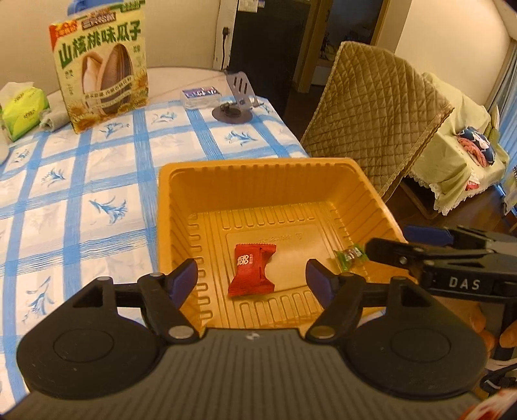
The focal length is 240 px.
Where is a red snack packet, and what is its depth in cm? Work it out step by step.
Pixel: (252, 270)
Edge pixels: (251, 295), (253, 243)
Apparent size = sqrt((253 - 251)^2 + (295 - 243)^2) = 52 px
Actual size ≈ 5.8 cm
Distance from the camera = focal length * actual size / apparent size = 240 * 5.8 / 52 = 26.8 cm
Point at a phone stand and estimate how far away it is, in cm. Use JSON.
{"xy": [237, 97], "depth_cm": 43.9}
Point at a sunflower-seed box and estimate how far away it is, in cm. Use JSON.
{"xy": [100, 69], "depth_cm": 34.4}
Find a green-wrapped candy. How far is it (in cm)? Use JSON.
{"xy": [351, 255], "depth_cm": 28.7}
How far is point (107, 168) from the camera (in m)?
0.34
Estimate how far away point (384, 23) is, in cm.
122.9
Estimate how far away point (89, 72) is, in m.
0.33
